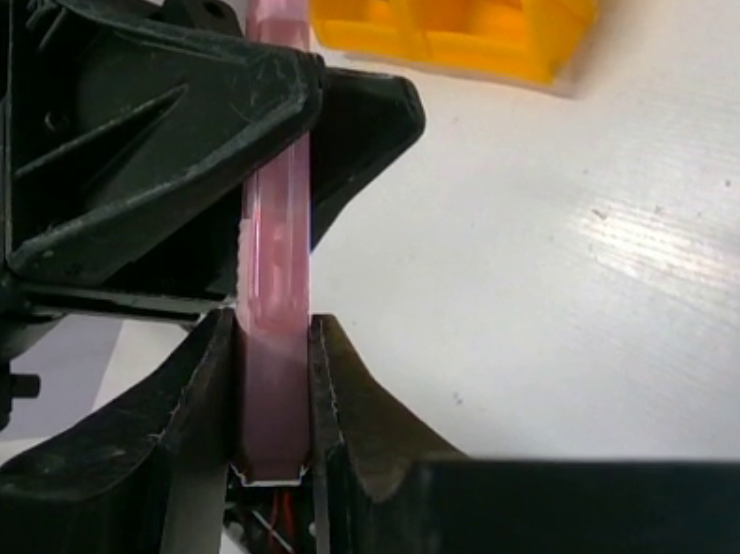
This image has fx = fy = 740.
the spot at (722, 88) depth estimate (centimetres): 45
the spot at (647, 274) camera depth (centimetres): 46
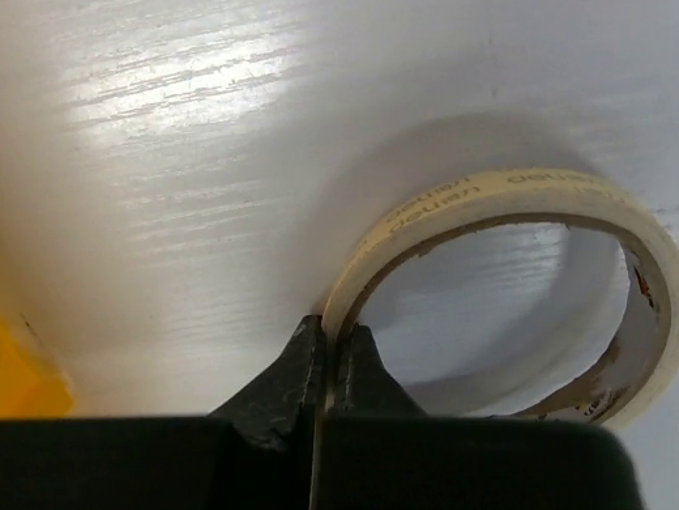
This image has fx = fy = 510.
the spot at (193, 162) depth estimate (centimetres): 13
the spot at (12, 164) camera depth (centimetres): 13
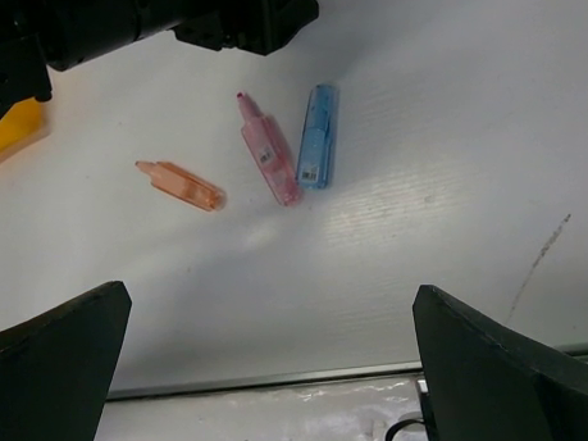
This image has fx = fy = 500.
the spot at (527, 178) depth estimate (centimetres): 34
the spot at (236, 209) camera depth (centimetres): 46
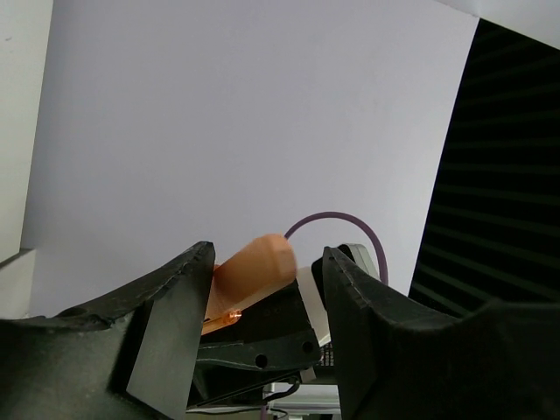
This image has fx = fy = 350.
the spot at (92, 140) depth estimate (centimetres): 65
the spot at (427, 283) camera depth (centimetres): 248
